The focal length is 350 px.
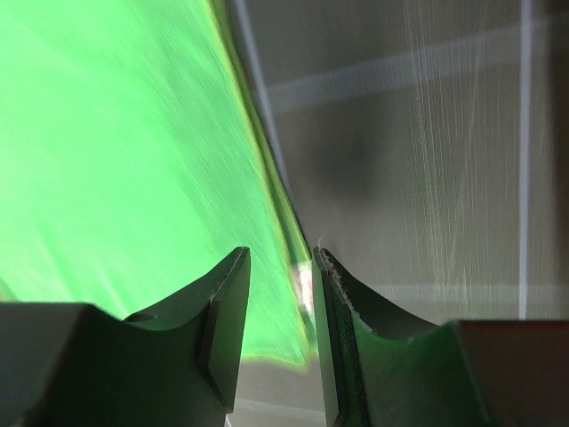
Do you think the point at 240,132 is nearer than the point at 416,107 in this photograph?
No

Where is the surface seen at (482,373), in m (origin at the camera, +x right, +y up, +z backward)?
(0.018, -0.014, -0.031)

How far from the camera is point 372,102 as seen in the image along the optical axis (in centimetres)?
14.8

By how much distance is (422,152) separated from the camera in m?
0.150

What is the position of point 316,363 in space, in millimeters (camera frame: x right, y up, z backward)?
(20, -98, -226)

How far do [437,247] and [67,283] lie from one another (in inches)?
11.24

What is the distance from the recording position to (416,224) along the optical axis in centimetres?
16.4

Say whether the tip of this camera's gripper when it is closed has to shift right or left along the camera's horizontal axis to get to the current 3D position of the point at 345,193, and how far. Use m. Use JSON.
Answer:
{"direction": "right", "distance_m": 0.032}

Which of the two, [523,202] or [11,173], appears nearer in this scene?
[523,202]

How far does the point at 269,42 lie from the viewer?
0.500 feet

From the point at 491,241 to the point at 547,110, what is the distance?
5.8 centimetres

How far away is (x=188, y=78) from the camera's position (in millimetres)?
171

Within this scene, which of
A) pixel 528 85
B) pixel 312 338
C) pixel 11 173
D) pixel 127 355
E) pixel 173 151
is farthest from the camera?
pixel 11 173

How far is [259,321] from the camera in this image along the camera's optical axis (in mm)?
227

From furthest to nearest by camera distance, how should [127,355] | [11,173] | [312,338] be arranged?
[11,173]
[312,338]
[127,355]

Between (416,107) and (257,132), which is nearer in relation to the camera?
(416,107)

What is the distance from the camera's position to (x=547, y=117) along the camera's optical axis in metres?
0.129

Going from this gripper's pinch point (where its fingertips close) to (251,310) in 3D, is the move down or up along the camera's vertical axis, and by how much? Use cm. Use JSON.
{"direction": "down", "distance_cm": 4.5}

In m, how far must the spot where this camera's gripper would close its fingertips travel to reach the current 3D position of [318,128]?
0.061

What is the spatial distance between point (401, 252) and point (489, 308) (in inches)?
1.98

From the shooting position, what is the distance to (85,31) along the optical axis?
178mm

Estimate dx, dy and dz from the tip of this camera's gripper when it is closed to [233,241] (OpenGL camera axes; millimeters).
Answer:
(-28, 1, -56)

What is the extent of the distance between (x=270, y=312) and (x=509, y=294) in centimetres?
13.1

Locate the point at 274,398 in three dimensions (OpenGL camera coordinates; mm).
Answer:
(-9, -139, -258)

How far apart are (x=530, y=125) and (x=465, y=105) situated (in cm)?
2.5

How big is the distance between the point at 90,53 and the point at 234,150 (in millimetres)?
93

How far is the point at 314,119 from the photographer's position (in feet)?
0.525
